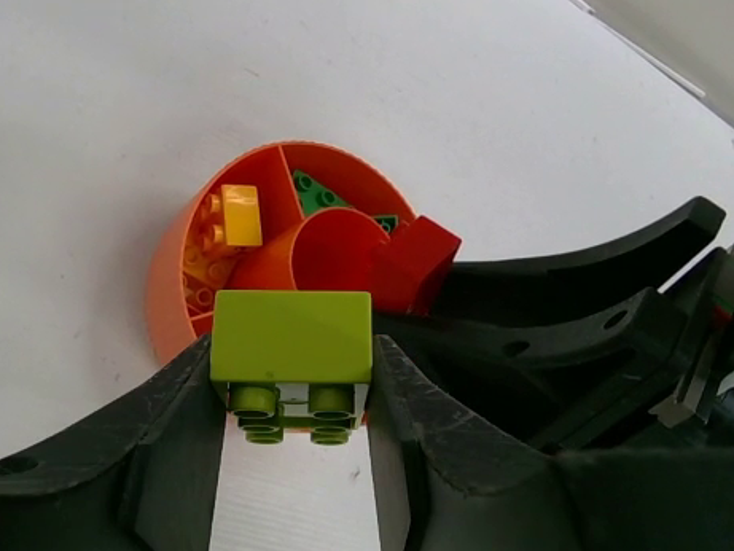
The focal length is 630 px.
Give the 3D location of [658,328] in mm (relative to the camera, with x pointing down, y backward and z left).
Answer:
(13, -159, -72)

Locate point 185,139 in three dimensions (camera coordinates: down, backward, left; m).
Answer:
(-0.086, -0.387, 0.115)

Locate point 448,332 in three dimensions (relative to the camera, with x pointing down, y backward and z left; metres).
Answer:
(0.019, -0.211, -0.027)

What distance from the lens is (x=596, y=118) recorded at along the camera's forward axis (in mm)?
639

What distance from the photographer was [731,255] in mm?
190

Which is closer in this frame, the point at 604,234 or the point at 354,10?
the point at 354,10

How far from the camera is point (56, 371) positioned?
0.318m

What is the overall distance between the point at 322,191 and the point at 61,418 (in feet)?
0.608

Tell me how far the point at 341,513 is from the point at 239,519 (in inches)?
2.72

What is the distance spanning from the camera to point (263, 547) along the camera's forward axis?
0.360m

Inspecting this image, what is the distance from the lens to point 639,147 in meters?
0.670

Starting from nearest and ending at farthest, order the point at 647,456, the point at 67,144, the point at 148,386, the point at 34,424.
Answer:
the point at 647,456 → the point at 148,386 → the point at 34,424 → the point at 67,144

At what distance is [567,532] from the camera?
1.46 inches

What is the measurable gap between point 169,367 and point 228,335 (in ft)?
0.042

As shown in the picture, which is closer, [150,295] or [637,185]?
[150,295]

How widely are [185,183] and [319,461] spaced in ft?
0.634

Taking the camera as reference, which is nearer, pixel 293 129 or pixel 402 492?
pixel 402 492

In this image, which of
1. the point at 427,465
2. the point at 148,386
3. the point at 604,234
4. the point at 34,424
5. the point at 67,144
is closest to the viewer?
the point at 427,465

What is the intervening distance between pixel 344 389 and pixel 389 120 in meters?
0.390

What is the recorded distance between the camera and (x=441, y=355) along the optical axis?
0.216 metres

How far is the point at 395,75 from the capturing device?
1.639 feet

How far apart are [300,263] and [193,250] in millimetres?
67

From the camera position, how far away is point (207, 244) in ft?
1.015
